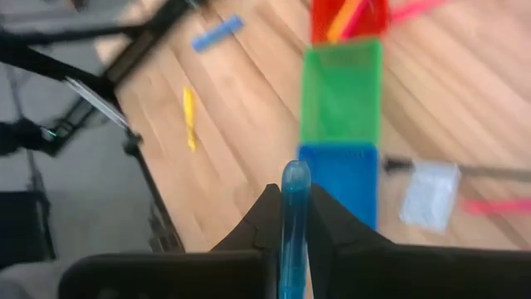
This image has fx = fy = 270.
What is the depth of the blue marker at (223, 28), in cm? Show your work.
Actual span ≈ 12.0 cm
Edge pixels: (193, 47), (241, 19)
Apparent span = √((241 − 193)² + (47 − 19)²) = 56 px
Depth = focal length × actual span ÷ apparent span = 270 × 12.0 ÷ 56 = 57.9 cm
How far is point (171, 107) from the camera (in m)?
0.61
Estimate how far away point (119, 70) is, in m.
0.68
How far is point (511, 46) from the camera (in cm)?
36.3
